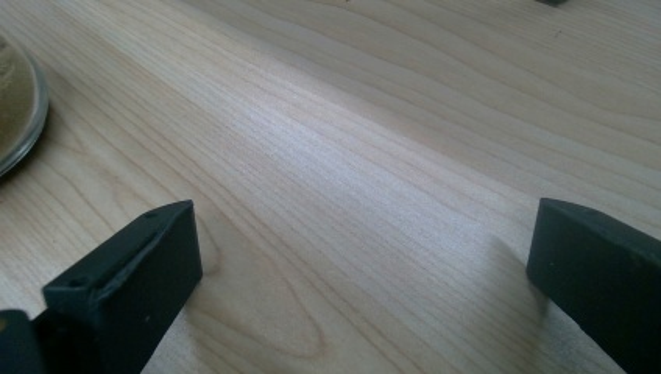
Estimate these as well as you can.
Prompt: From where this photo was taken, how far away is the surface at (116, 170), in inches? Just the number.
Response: 6

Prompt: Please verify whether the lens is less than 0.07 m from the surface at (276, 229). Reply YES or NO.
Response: NO

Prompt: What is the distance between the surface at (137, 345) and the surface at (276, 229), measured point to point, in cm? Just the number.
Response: 7

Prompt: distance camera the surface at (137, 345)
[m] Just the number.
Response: 0.06

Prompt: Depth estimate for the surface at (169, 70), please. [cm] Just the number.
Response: 18

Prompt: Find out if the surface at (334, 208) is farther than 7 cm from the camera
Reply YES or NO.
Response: YES

